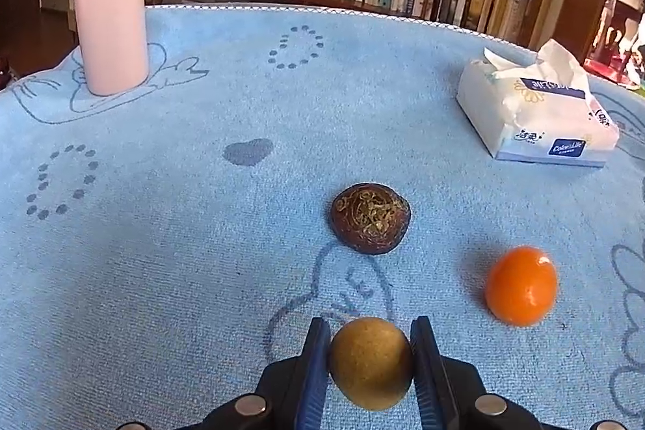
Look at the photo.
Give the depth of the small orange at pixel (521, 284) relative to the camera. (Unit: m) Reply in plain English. The camera sees the small orange at pixel (521, 284) at a depth of 0.177 meters.
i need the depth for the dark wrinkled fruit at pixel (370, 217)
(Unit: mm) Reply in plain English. The dark wrinkled fruit at pixel (370, 217) sits 199 millimeters from the camera.
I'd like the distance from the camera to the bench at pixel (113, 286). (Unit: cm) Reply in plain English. Looking through the camera, the bench at pixel (113, 286) is about 16.3 centimeters away.
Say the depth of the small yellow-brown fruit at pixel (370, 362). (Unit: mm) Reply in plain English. The distance from the camera to the small yellow-brown fruit at pixel (370, 362) is 107 millimeters.
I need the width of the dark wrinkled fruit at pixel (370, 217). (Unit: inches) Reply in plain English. A grasp on the dark wrinkled fruit at pixel (370, 217) requires a jaw opening of about 1.6 inches.
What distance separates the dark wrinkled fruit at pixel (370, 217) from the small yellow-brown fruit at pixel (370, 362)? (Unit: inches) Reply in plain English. In the real scene, the dark wrinkled fruit at pixel (370, 217) and the small yellow-brown fruit at pixel (370, 362) are separated by 4.0 inches, point to point.
